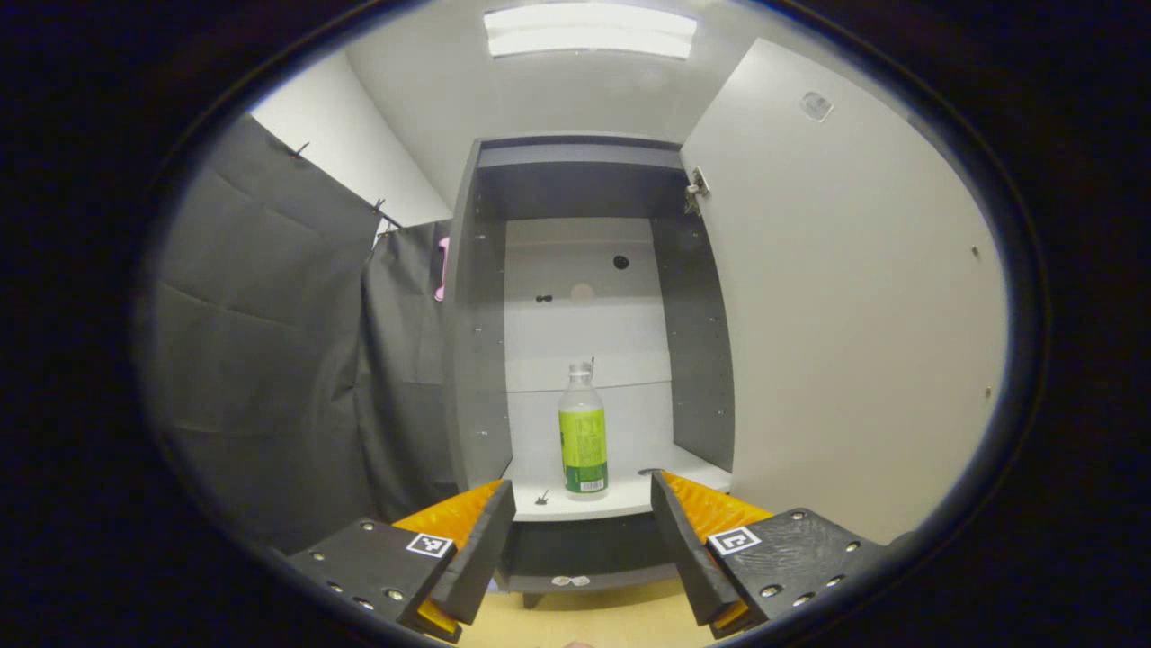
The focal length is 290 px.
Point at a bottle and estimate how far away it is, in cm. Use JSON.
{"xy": [581, 406], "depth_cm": 37.3}
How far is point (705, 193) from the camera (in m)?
0.383
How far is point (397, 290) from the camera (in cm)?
108.6
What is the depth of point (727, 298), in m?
0.377
